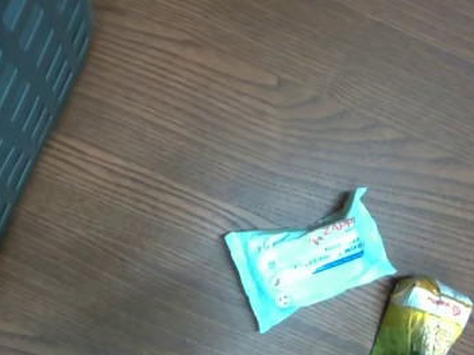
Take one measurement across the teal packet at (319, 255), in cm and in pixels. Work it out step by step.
Real size ≈ 12.3 cm
Edges: (243, 284), (378, 233)
Apparent size = sqrt((378 - 243)^2 + (284 - 233)^2) = 144 px
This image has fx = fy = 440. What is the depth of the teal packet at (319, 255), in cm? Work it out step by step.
Depth = focal length * real size / apparent size = 440 * 12.3 / 144 = 37.6 cm
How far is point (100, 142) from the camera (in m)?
0.370
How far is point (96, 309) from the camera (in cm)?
36.3
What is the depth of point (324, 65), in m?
0.392
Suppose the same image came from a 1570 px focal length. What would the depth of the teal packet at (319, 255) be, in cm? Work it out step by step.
Depth = focal length * real size / apparent size = 1570 * 12.3 / 144 = 134.1 cm
